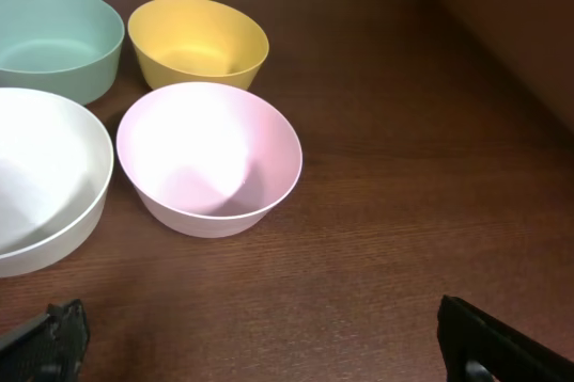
**Question:** The teal bowl seen at (37, 44) sideways from the fingers: how far, in inches?
**Answer:** 7.7 in to the left.

**Question:** How far left or right, up or down, and forward or back must the fingertips move to reach the yellow bowl seen at (199, 42), in inches?
**Answer:** 2.3 in to the left / 2.5 in up / 12.3 in forward.

**Question:** For alignment with the pink bowl seen at (211, 154), is a left correction of the hand required? True or false?
**Answer:** True.

**Question:** In the image from the wrist camera, what shift lines the gripper up on the white bowl seen at (14, 147), in inches?
**Answer:** 6.4 in to the left / 0.1 in up.

**Question:** remaining TCP advance to the pink bowl seen at (211, 154), in inches?
**Answer:** 7.7 in.

